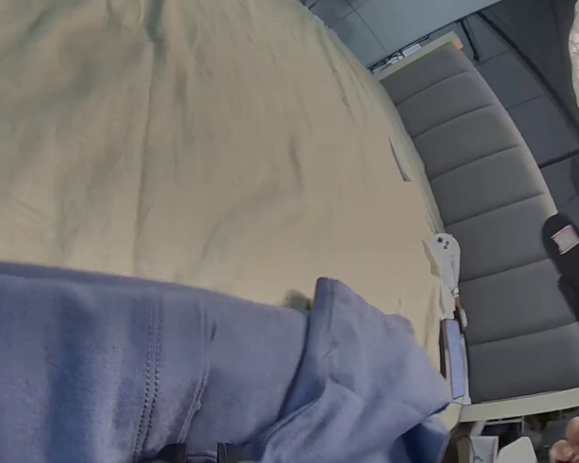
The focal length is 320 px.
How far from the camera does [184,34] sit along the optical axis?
0.245m

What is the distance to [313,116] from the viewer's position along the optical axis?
0.386 m

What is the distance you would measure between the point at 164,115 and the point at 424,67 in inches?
46.24

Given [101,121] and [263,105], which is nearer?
[101,121]

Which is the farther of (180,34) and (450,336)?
(450,336)

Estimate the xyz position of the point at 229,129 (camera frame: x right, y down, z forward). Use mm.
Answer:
(-40, -76, 229)

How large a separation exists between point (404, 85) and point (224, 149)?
3.634 feet

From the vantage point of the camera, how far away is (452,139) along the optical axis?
0.927m

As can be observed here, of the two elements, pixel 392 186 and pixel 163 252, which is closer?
pixel 163 252

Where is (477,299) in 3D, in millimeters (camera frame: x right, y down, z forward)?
(509, 146, 765)

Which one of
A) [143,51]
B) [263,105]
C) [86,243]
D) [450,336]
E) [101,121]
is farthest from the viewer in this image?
[450,336]

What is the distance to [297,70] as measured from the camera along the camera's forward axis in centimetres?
43.0

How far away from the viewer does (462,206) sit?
86.4 centimetres

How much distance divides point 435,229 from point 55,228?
33.55 inches

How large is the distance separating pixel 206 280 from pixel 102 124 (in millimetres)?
100

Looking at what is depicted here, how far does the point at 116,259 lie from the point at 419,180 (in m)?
0.845

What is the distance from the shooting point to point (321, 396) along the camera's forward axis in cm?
13.0

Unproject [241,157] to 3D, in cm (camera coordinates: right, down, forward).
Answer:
(-3.2, -5.3, 22.6)

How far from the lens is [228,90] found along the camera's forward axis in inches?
10.02

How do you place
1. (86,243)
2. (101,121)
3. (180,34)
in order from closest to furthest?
(86,243)
(101,121)
(180,34)

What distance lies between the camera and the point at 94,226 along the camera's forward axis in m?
0.119

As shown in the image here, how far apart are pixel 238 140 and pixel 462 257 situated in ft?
2.613

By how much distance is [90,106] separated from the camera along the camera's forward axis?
0.141 m
